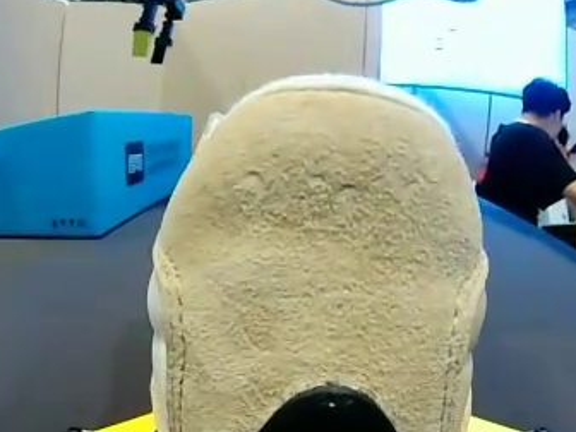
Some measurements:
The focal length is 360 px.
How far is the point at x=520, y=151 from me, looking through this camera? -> 1.077 metres.
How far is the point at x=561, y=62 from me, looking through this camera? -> 1.289 metres.
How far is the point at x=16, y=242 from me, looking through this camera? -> 0.354 metres.
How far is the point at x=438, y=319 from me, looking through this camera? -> 0.058 metres.
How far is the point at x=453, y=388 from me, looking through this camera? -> 0.058 metres.
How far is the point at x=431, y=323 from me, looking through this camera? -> 0.058 metres.
